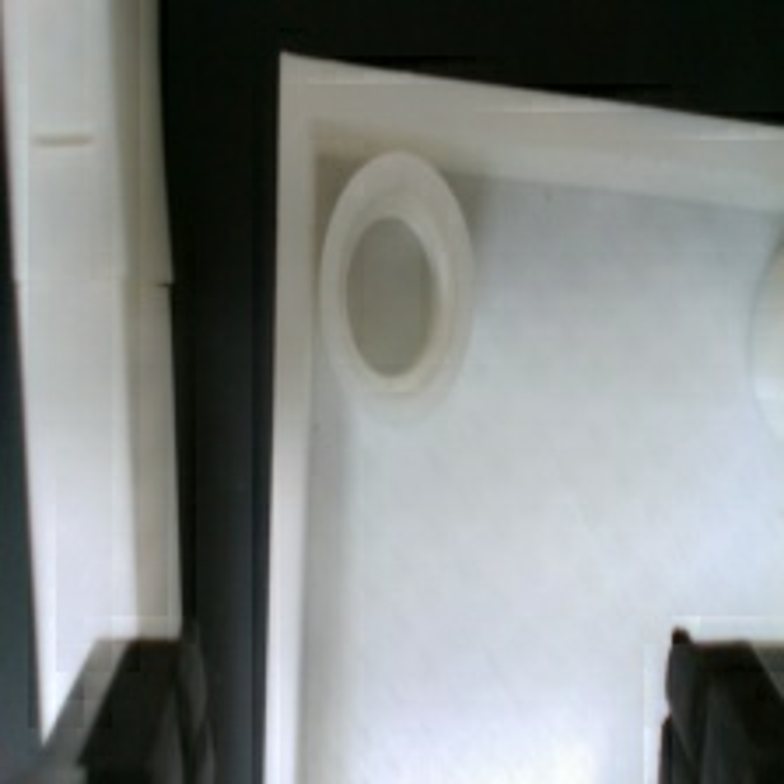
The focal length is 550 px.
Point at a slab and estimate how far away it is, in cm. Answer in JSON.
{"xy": [561, 491], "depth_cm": 13.9}
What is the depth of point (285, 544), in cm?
13.3
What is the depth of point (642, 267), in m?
0.138
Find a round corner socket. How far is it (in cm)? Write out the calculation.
Pixel: (397, 274)
Edges: (320, 285), (470, 285)
Apparent size = 470 - 320 = 150 px
Physical size ≈ 3.6 cm
Depth = focal length × physical size / apparent size = 550 × 3.6 / 150 = 13.2 cm
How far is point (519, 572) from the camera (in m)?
0.139
